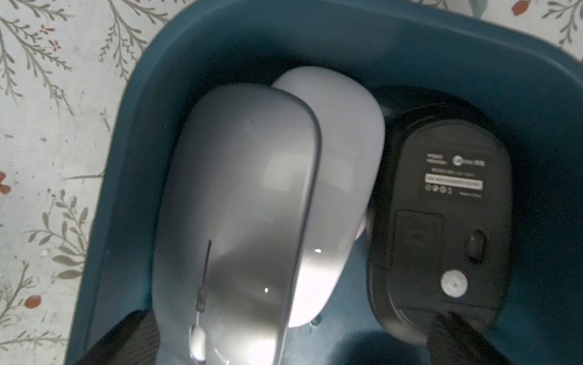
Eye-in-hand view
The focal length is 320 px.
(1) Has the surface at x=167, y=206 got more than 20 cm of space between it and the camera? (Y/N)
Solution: N.
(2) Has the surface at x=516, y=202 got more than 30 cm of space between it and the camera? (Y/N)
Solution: N.
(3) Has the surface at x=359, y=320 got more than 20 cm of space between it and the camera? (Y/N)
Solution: N.
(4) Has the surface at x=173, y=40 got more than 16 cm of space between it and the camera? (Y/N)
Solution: N.
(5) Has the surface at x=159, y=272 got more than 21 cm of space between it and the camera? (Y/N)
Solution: N.
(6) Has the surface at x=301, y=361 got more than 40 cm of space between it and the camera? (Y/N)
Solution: N.
